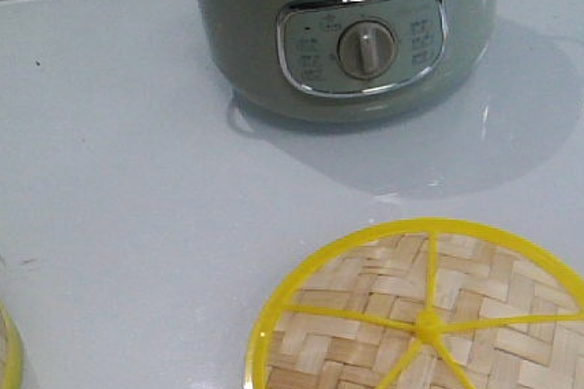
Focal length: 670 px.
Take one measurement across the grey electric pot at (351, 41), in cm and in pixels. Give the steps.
Physical size ≈ 21.3 cm
Edge pixels: (213, 50), (482, 50)
Size in pixels = 482 - 213 = 269 px
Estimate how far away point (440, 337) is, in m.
0.381
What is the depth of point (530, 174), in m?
0.506
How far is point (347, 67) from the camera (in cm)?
47.9
